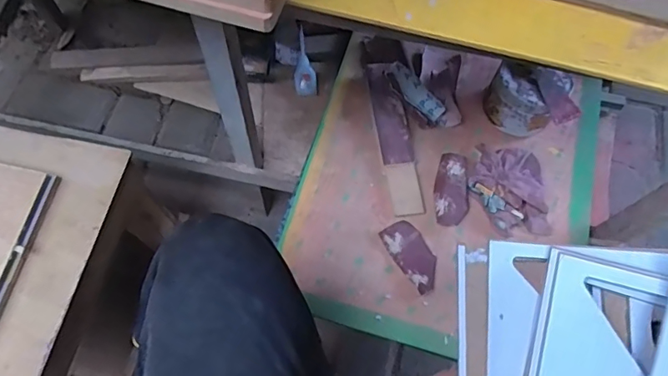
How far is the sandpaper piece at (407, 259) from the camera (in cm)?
65.0
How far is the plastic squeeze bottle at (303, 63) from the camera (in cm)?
79.1
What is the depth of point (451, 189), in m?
0.668
